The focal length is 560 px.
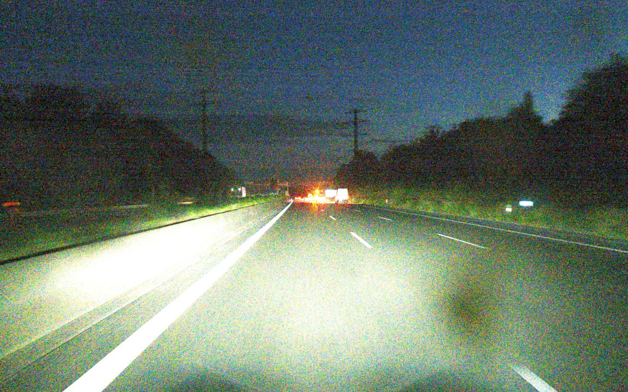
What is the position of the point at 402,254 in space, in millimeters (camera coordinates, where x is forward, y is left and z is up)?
(14565, -2299, -1443)

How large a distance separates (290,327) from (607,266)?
29.7 ft

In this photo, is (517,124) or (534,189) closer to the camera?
(534,189)

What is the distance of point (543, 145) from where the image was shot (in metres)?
47.1

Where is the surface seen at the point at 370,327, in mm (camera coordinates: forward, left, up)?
(6570, -657, -1459)

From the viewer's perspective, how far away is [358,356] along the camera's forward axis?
5494 millimetres

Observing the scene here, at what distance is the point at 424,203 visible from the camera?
58598mm

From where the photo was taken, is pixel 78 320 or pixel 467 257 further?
pixel 467 257

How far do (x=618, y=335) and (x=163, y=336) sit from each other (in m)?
4.99

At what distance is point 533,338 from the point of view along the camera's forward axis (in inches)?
238

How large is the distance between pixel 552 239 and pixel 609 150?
15486mm

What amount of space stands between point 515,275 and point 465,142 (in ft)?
183

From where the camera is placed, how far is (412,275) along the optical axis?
10782mm

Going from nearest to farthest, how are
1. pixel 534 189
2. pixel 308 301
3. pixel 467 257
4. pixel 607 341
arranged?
1. pixel 607 341
2. pixel 308 301
3. pixel 467 257
4. pixel 534 189

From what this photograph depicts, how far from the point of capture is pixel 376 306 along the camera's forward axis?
25.2 feet

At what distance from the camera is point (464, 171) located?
6346cm

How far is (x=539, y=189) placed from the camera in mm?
39120

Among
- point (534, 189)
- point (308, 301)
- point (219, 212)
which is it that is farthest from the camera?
point (534, 189)

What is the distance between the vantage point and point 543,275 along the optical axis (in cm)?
1087

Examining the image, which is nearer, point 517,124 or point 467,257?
point 467,257

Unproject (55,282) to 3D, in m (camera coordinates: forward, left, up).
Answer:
(6.66, 3.04, -0.98)

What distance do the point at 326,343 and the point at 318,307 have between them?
1.95 meters

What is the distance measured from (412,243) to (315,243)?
9.96 feet
